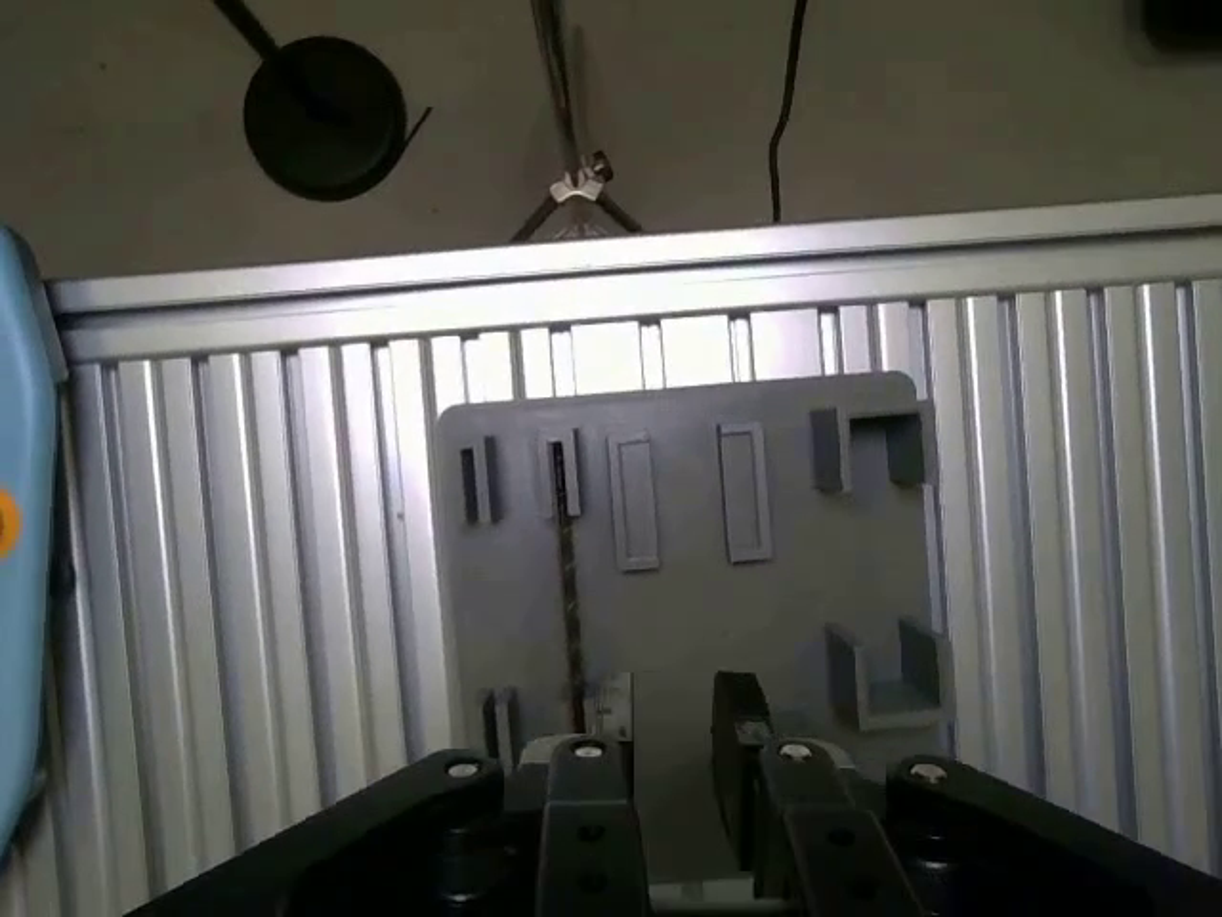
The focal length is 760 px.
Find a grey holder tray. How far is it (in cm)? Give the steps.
Pixel: (749, 516)
Opposite edges: (678, 391), (717, 874)
Apparent size = √((717 − 678)² + (874 − 391)²) = 485 px
Actual size ≈ 21.3 cm
Depth = focal length × actual size / apparent size = 760 × 21.3 / 485 = 33.4 cm
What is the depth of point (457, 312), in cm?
32.9
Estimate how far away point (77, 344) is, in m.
0.327
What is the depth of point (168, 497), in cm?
33.0
